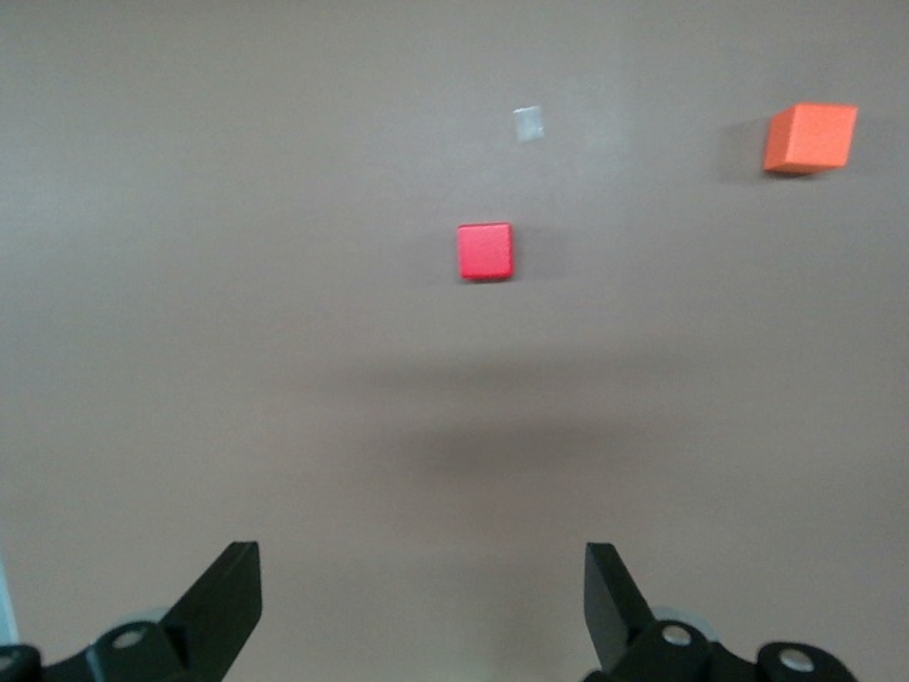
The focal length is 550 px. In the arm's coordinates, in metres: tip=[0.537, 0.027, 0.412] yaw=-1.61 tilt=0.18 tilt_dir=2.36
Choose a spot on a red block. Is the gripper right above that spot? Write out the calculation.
Red block: pixel (485, 245)
Where the gripper would land: (498, 319)
Offset right in the picture ≈ -0.009 m
Offset up in the picture ≈ 0.077 m
Picture right, in the arm's axes = (cos(yaw), sin(yaw)) = (cos(-1.61), sin(-1.61)) = (-0.039, -0.999)
Picture up, in the arm's axes = (-sin(yaw), cos(yaw)) = (0.999, -0.039)
Move = offset right · picture right + offset up · picture up = -0.009 · (-0.039, -0.999) + 0.077 · (0.999, -0.039) = (0.077, 0.006) m
Target = tip + move = (0.537, 0.027) + (0.077, 0.006) = (0.614, 0.033) m
Distance to move = √(0.077² + 0.006²) = 0.077 m
Lined up (within 0.02 m)? 0.077 ≥ 0.02, so no
